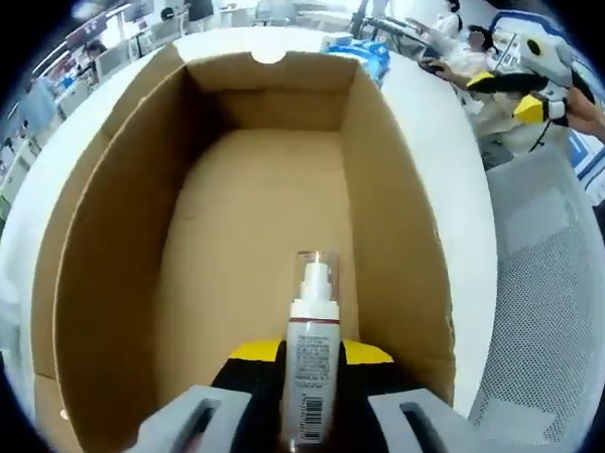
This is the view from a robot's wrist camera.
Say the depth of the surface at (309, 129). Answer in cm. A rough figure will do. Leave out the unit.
21
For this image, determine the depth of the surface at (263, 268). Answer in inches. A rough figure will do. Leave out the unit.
6
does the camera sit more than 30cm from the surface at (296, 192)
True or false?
false
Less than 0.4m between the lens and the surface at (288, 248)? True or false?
true
